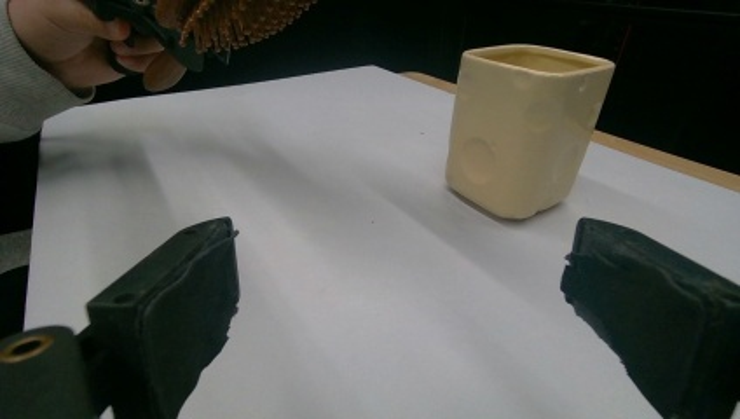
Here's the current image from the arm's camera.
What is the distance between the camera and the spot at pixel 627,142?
approx. 46.4 centimetres
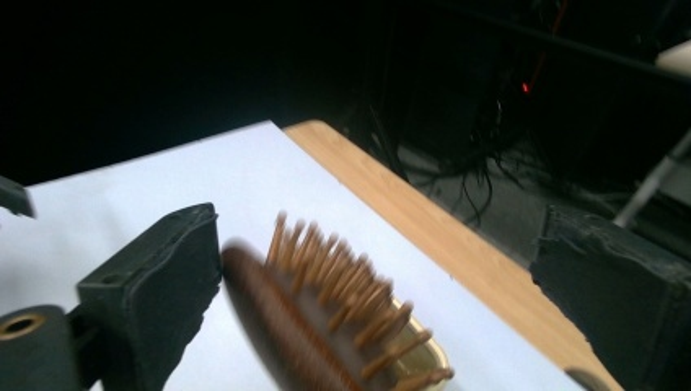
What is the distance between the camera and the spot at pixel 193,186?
approx. 46.5 centimetres
